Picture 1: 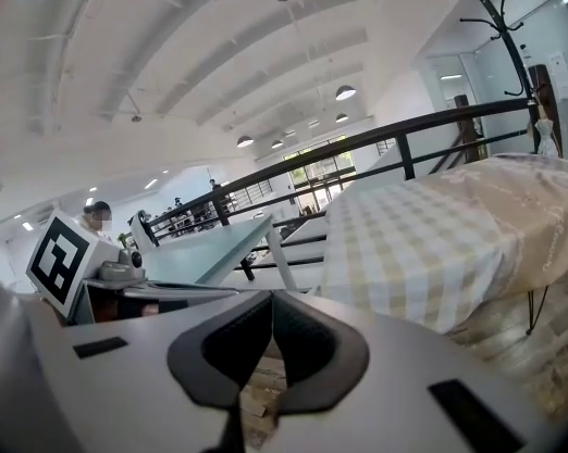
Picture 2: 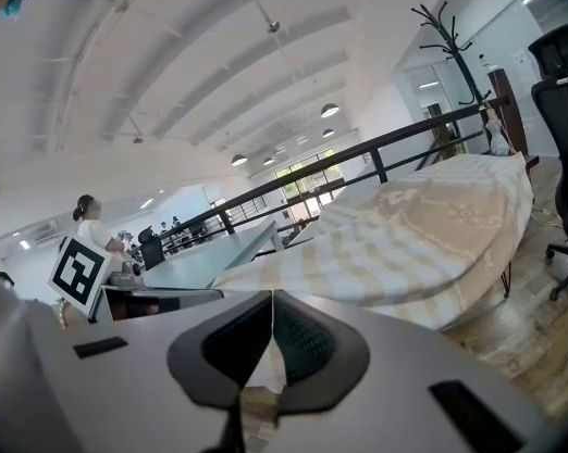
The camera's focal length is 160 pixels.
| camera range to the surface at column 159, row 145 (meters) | 3.58 |
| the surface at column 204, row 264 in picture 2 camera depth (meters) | 0.77 |
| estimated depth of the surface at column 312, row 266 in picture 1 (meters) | 1.43 |
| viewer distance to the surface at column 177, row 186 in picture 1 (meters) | 5.15 |
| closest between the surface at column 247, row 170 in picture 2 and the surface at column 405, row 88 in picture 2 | surface at column 405, row 88 in picture 2 |
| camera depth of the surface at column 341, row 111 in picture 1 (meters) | 5.02 |
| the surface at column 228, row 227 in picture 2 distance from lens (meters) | 1.53 |
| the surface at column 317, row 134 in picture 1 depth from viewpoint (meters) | 5.58 |
